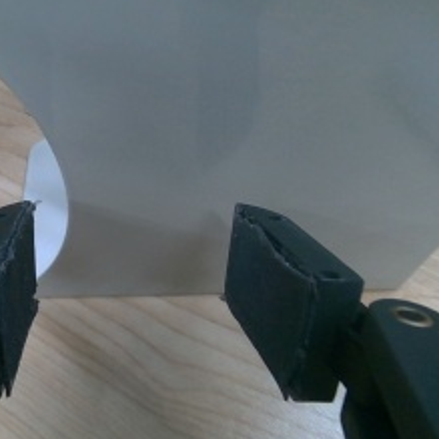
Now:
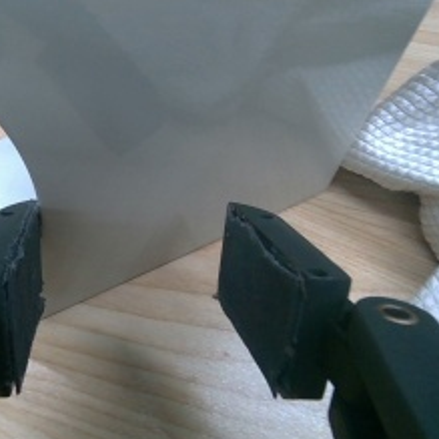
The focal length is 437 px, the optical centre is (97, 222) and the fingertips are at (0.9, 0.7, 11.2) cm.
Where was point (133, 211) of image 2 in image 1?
[385, 276]
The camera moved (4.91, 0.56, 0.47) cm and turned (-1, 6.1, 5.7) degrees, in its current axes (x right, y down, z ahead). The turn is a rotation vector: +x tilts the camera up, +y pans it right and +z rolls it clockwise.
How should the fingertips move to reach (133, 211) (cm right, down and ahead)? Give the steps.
Same point in image 1: (385, 276)
Lens distortion: small
Without the rotation = (385, 276) rotated by (1, -6.1, -5.7) degrees = (325, 240)
Shift in x = 325 − 133 = 192 px
Pixels from centre = 325 − 97 = 228 px
Depth = (focal length × move right − pixels from centre × move ahead) ÷ shift = (437 × 4.91 − 228 × 0.47) ÷ 192 = (2145.67 − 107.16) ÷ 192 = 2038.51 ÷ 192 = 10.6 cm
Right of the camera = (x − centre x) × depth ÷ focal length = (133 − 97) × 10.6 ÷ 437 = 0.9 cm
Down from the camera = (y − centre y) × depth ÷ focal length = (211 − 222) × 10.6 ÷ 437 = -0.3 cm
Offset = (right, down, depth) − fingertips = (0.9, -0.3, 10.6) − (0.9, 0.7, 11.2) = (0.0, -1.0, -0.6) cm
Would the fingertips close on that exact spot? maybe
